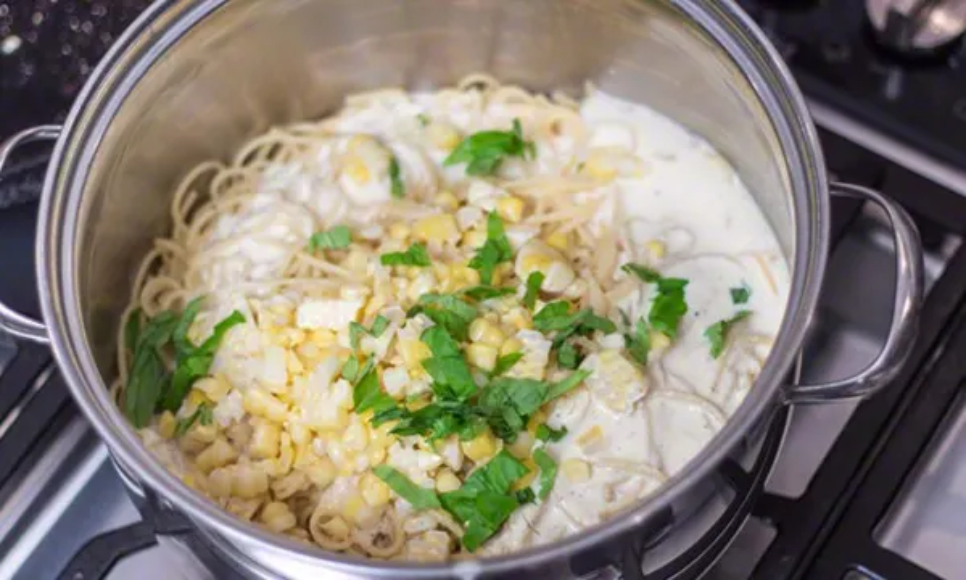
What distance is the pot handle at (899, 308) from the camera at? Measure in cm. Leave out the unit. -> 66.8
